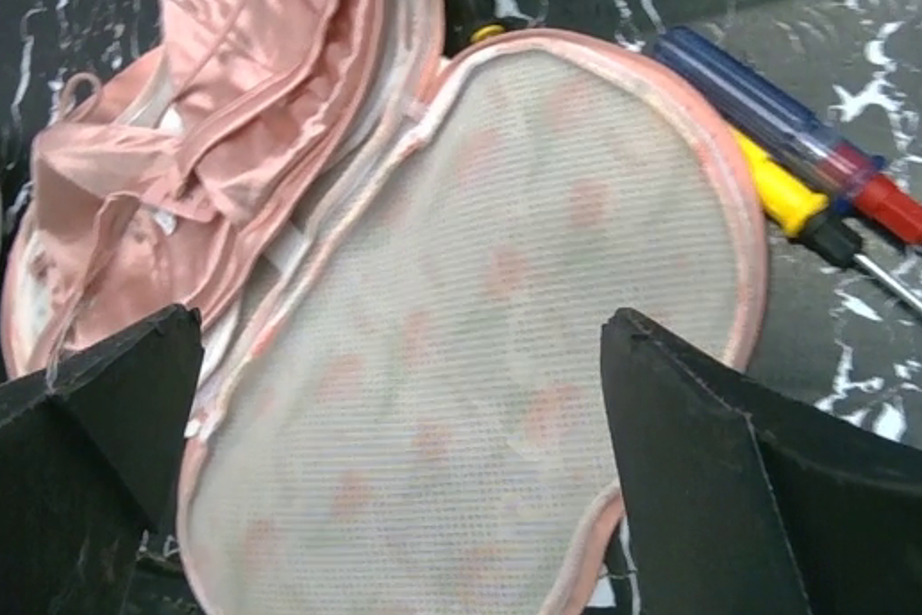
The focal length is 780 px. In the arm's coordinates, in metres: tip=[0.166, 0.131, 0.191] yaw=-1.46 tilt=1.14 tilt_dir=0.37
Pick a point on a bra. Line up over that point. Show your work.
Bra: pixel (213, 101)
Going straight down, the gripper lands at: (634, 356)
Offset right in the image ≈ -0.196 m
Offset up in the image ≈ 0.131 m
Image right, in the arm's axes = (cos(yaw), sin(yaw)) = (cos(-1.46), sin(-1.46)) = (0.111, -0.994)
Image up, in the arm's axes = (-sin(yaw), cos(yaw)) = (0.994, 0.111)
Move = offset right · image right + offset up · image up = -0.196 · (0.111, -0.994) + 0.131 · (0.994, 0.111) = (0.108, 0.209) m
Goal = tip + move = (0.166, 0.131) + (0.108, 0.209) = (0.274, 0.340) m
Distance to move = √(0.108² + 0.209²) = 0.235 m
Already lined up (within 0.02 m)? 0.235 ≥ 0.02, so no
